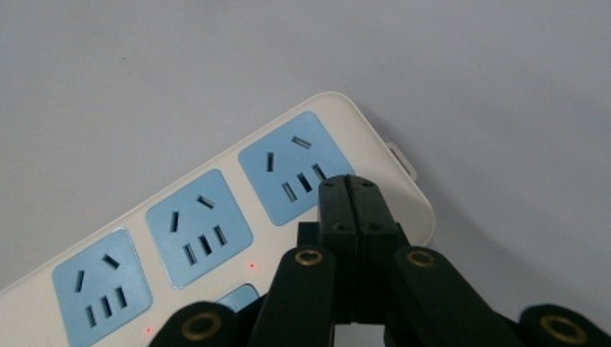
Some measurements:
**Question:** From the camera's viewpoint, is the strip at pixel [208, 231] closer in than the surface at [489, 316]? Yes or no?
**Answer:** No

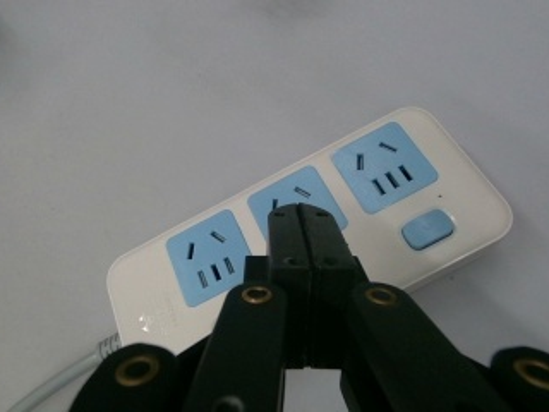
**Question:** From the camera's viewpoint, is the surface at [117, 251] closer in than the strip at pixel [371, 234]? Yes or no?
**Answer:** No

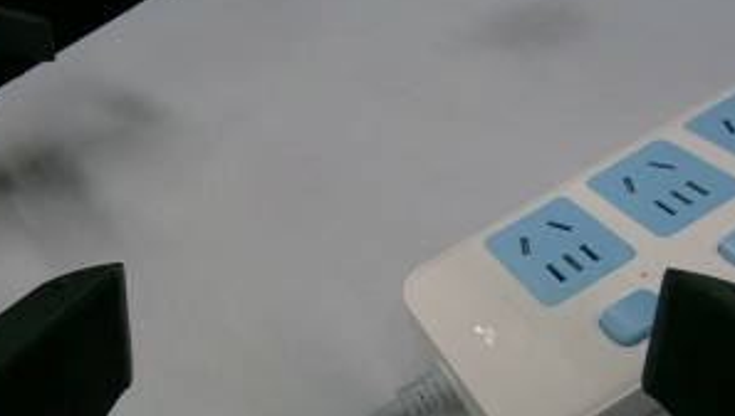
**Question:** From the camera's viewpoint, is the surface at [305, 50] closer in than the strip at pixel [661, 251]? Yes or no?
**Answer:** No

